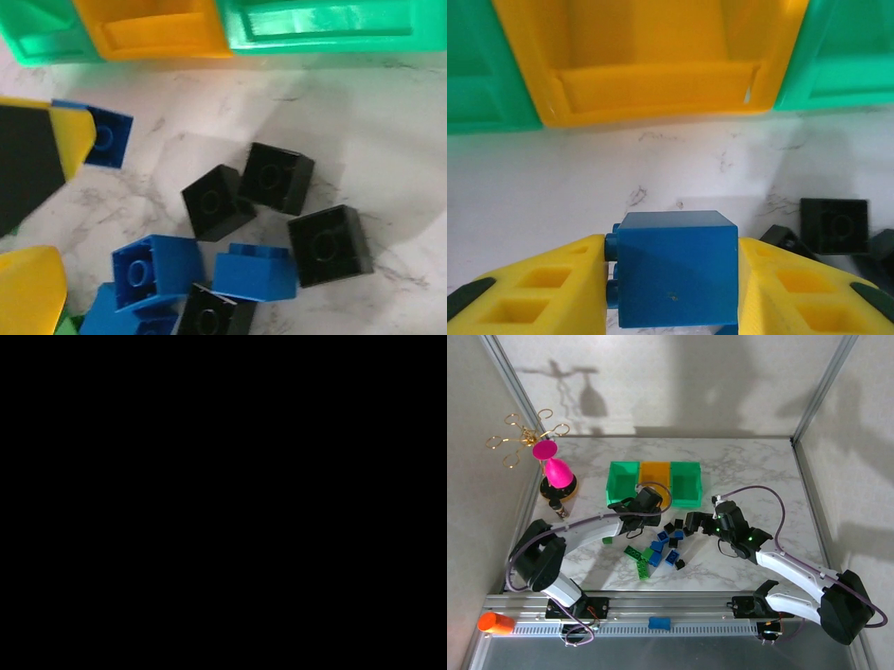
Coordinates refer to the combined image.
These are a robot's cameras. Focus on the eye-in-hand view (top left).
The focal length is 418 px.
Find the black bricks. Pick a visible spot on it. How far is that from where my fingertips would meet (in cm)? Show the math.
Where the fingertips would meet: pixel (269, 271), depth ≈ 9.3 cm
Black bricks: pixel (328, 245), depth ≈ 19.5 cm
Ahead = object depth − fingertip depth = 19.5 − 9.3 = 10.2 cm
Right of the fingertips ≈ 2.8 cm
Down from the fingertips ≈ 2.7 cm
Straight-line distance = √(ahead² + right² + down²) = √(10.2² + 2.8² + 2.7²) = 10.9 cm
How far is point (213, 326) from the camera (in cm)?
21.1
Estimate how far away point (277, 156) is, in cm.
22.2
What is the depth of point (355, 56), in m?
0.24
